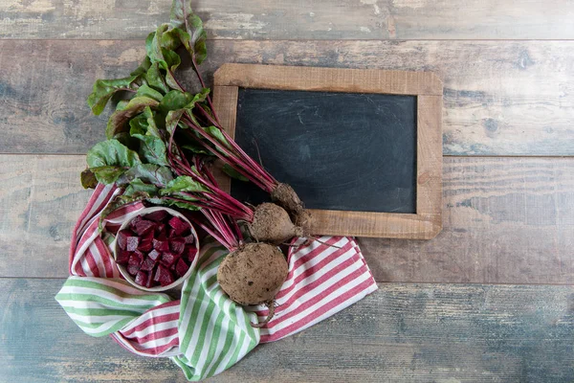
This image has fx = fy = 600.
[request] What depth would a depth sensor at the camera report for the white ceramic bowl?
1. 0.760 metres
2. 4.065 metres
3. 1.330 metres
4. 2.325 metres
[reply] 1.
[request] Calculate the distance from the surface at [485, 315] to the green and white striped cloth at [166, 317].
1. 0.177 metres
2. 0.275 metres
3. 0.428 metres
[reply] 3.
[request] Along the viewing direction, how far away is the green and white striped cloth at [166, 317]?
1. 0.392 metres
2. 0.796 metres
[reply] 2.
